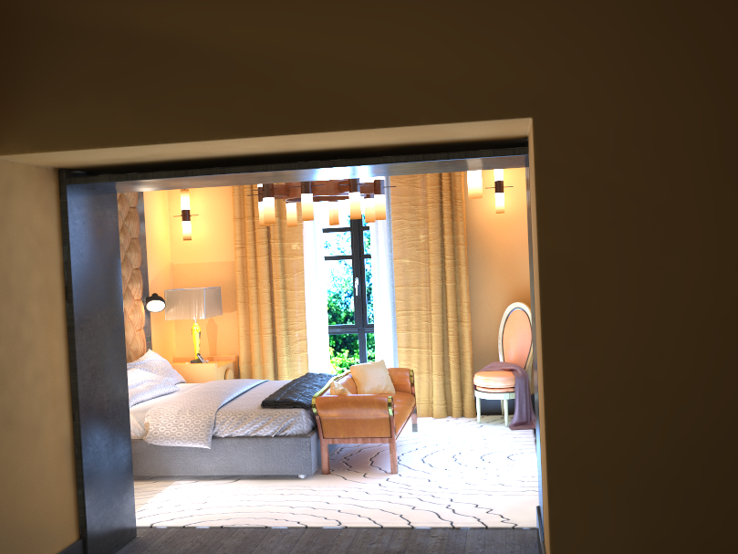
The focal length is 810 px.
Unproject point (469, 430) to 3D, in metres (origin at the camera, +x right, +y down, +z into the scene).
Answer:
(0.93, 1.43, 7.49)

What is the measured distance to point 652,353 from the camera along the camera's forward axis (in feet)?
11.0

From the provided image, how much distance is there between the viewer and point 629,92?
132 inches

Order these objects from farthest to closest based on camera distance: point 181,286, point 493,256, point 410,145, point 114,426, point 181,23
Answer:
point 181,286
point 493,256
point 114,426
point 410,145
point 181,23

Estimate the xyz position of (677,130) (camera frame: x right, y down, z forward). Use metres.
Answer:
(1.27, -0.60, 3.32)

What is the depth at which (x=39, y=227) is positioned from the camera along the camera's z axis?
4.17 metres

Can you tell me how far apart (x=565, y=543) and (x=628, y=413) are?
62 cm

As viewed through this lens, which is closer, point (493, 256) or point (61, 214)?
point (61, 214)

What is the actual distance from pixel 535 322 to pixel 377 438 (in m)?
2.44

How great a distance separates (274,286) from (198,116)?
4791 millimetres

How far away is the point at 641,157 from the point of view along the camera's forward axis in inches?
132

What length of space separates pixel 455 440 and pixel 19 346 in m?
4.15

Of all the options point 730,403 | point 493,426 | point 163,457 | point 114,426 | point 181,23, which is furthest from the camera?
point 493,426

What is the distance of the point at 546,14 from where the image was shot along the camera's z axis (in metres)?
3.39

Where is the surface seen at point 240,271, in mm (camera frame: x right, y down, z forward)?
(-1339, -56, 8449)

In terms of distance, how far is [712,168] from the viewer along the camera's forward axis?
330cm

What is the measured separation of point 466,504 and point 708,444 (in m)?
2.22

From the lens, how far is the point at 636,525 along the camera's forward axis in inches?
133

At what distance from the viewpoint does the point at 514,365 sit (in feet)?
25.3

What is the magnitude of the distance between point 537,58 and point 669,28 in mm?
539

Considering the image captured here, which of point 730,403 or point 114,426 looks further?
point 114,426

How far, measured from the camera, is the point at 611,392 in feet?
11.1

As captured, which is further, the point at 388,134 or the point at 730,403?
the point at 388,134
